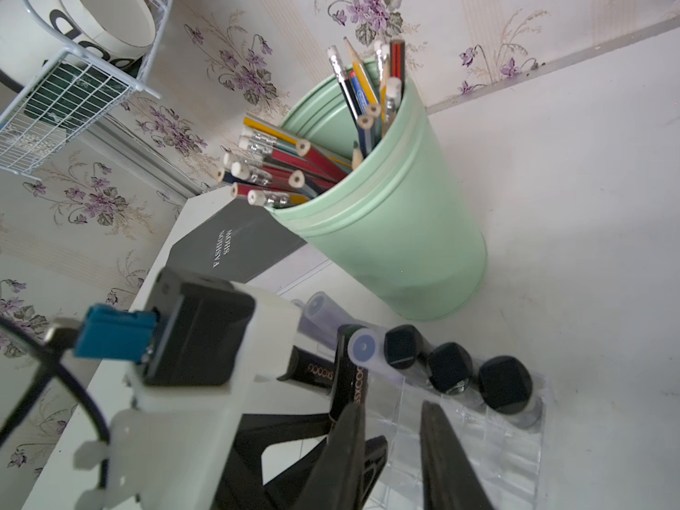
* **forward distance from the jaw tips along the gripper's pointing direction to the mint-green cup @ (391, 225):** 4 inches
